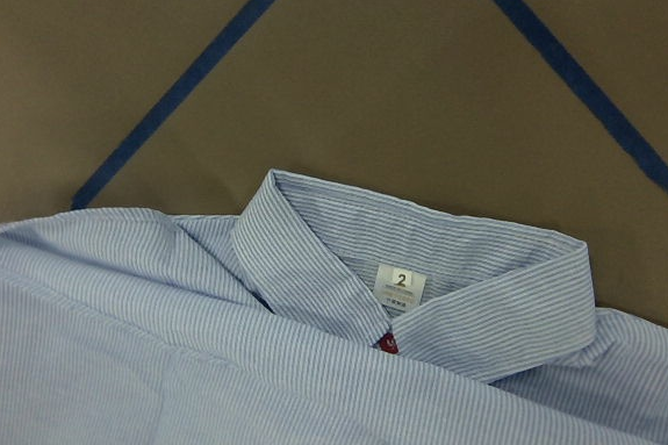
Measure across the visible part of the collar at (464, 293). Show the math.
Physical size ≈ 18.5 cm
Edges: (232, 241), (594, 323)
Apparent size = sqrt((594 - 232)^2 + (323 - 241)^2) = 371 px
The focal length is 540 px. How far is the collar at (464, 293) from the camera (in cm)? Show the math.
Depth = focal length * physical size / apparent size = 540 * 18.5 / 371 = 26.9 cm
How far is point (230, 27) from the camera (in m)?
0.281
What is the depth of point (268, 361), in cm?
25.9
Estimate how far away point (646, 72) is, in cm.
24.6
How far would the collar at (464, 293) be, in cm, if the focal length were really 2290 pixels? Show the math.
Depth = focal length * physical size / apparent size = 2290 * 18.5 / 371 = 114.2 cm
